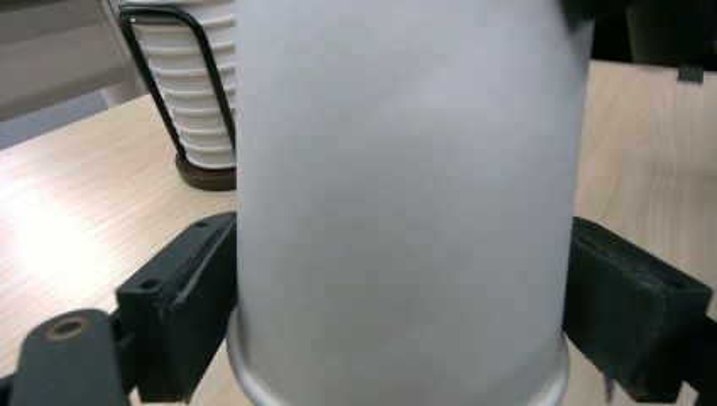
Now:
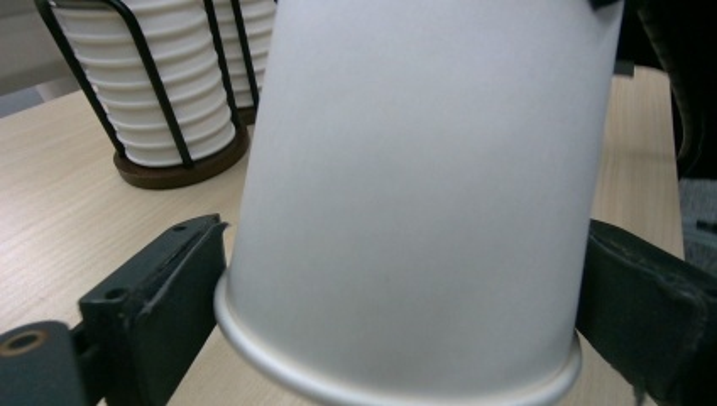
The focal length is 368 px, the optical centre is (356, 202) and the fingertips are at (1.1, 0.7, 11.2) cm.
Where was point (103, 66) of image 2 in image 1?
[173, 76]
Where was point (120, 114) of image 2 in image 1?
[185, 119]
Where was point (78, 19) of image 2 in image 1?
[154, 34]
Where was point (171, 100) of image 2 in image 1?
[231, 107]
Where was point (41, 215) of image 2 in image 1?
[112, 211]
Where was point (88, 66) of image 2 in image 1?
[159, 76]
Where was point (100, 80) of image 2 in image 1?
[169, 88]
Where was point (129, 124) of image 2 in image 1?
[192, 129]
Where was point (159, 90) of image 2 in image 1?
[221, 98]
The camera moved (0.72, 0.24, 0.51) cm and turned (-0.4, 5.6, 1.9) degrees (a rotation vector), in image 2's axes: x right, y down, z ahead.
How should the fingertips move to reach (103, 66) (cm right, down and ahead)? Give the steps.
Same point in image 1: (173, 76)
Lens distortion: small
Without the rotation = (173, 76) rotated by (0.4, -5.6, -1.9) degrees = (121, 73)
Parallax in x = 121 - 103 = 18 px
Pixels from centre = 121 - 356 = -235 px
Depth = (focal length × move right - pixels from centre × move ahead) / parallax = (368 × 0.72 - (-235) × 0.51) / 18 = (264.96 - (-119.85)) / 18 = 384.81 / 18 = 21.4 cm
Right of the camera ≈ -14.9 cm
Down from the camera ≈ -8.0 cm
Offset = (right, down, depth) - fingertips = (-14.9, -8.0, 21.4) - (1.1, 0.7, 11.2) = (-16.0, -8.7, 10.2) cm
If I closed now, would that point be between the fingertips? no
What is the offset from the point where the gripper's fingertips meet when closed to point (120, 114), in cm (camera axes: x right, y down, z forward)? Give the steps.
Same point in image 1: (185, 119)
Lens distortion: small
Without the rotation = (185, 119) rotated by (0.4, -5.6, -1.9) degrees = (136, 118)
Parallax in x = 136 - 120 = 16 px
Pixels from centre = 136 - 356 = -220 px
Depth = (focal length × move right - pixels from centre × move ahead) / parallax = (368 × 0.72 - (-220) × 0.51) / 16 = (264.96 - (-112.2)) / 16 = 377.16 / 16 = 23.6 cm
Right of the camera ≈ -15.3 cm
Down from the camera ≈ -5.7 cm
Offset = (right, down, depth) - fingertips = (-15.3, -5.7, 23.6) - (1.1, 0.7, 11.2) = (-16.4, -6.4, 12.4) cm
If I closed now, would that point be between the fingertips? no
